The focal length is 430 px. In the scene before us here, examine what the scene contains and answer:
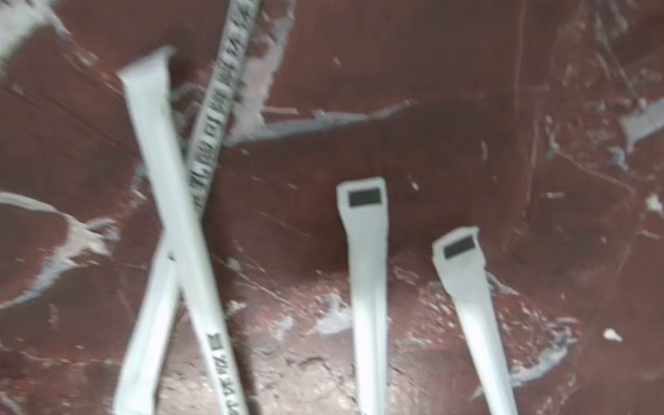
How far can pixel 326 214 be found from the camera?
0.139 meters

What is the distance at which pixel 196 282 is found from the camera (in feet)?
0.437

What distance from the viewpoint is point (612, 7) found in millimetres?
131

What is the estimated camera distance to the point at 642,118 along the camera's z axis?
0.134 meters

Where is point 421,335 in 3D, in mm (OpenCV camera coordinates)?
(30, 41, 143)

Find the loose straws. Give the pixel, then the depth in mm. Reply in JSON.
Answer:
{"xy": [368, 326], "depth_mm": 141}

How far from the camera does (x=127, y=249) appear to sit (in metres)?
0.141

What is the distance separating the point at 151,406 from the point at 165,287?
0.142 ft

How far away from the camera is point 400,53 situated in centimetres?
13.3

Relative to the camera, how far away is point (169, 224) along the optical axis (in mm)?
133

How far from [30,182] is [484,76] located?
0.150 metres

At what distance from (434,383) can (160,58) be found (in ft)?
0.442

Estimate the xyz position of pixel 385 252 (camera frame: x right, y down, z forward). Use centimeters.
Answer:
(1.7, 1.4, 14.0)

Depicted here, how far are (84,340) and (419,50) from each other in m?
0.146

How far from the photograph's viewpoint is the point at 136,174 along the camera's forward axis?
0.138 m
